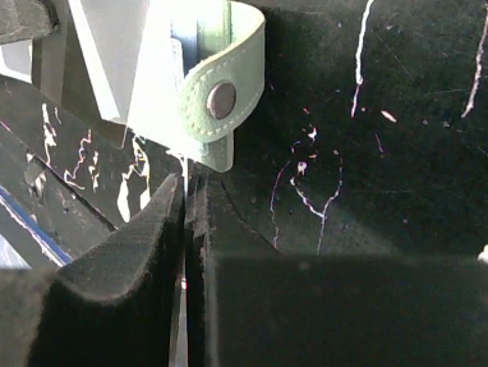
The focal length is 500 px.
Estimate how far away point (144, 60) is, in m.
0.174
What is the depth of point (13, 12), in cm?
18.6
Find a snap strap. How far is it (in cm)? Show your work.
Location: (228, 93)
Endpoints: (193, 136), (264, 19)
Size in the image = √((264 − 193)² + (136 − 19)²) = 137 px
Real size ≈ 3.8 cm
Distance from the camera = focal length × real size / size in the image = 500 × 3.8 / 137 = 13.9 cm
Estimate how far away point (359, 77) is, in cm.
13.3
